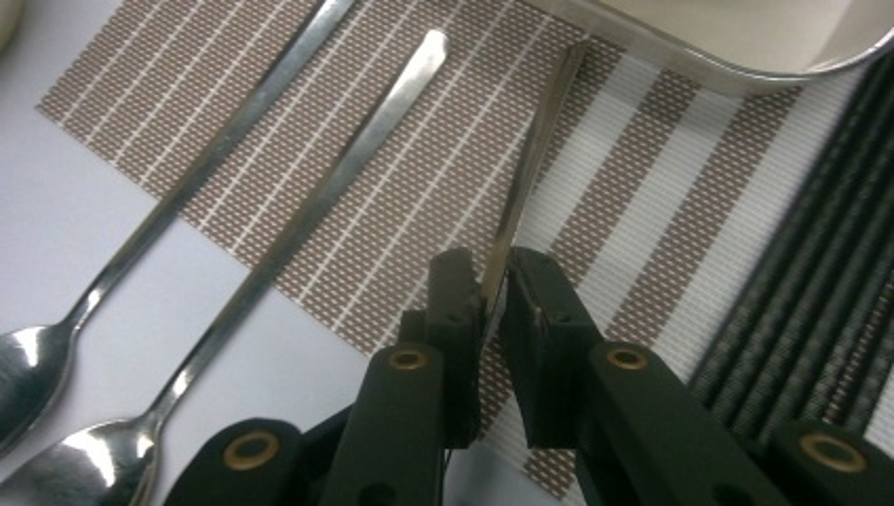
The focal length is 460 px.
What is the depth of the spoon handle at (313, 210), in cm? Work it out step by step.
Physical span ≈ 13.5 cm
Opposite edges: (154, 424), (443, 37)
Span in pixels = √((443 - 154)² + (424 - 37)²) = 483 px
Distance from the camera = focal length × physical span / span in pixels = 460 × 13.5 / 483 = 12.9 cm
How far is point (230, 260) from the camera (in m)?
0.130
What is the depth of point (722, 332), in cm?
10.9
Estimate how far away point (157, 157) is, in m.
0.140
